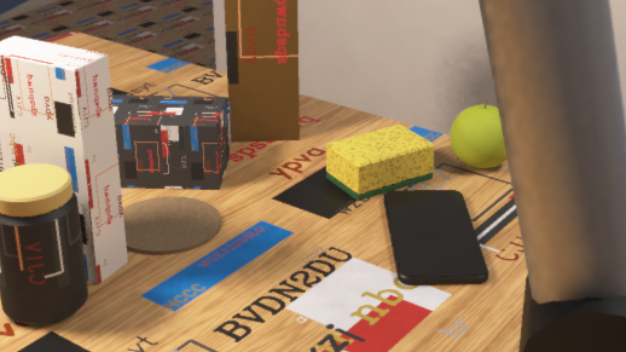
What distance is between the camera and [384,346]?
29.34 inches

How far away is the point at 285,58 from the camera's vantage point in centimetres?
102.6

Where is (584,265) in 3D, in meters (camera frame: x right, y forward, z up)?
(0.145, 0.544, -0.048)

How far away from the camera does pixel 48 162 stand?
0.791 meters

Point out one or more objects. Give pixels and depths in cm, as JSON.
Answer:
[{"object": "sponge", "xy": [380, 161], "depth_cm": 94.1}, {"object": "coaster", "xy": [169, 225], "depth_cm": 89.9}, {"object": "box", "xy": [61, 131], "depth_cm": 77.0}]

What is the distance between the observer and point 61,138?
77.4 centimetres

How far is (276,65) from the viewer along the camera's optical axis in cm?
102.9

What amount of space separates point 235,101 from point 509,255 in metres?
0.341

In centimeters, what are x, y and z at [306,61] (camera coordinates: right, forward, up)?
(-1.0, 155.4, 17.7)

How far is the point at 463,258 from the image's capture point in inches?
33.01

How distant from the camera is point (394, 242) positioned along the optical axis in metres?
0.862

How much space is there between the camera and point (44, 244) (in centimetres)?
73.7
